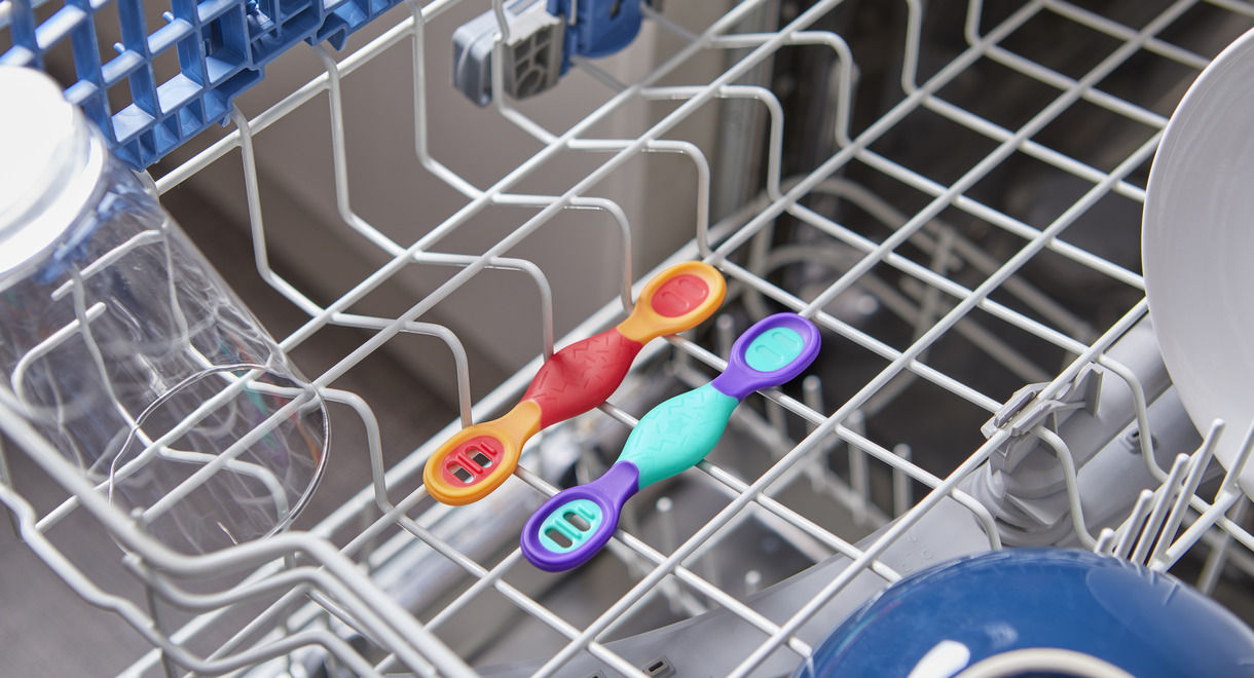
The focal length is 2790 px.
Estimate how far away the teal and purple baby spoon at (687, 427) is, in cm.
86.2
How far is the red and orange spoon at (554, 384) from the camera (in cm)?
87.9
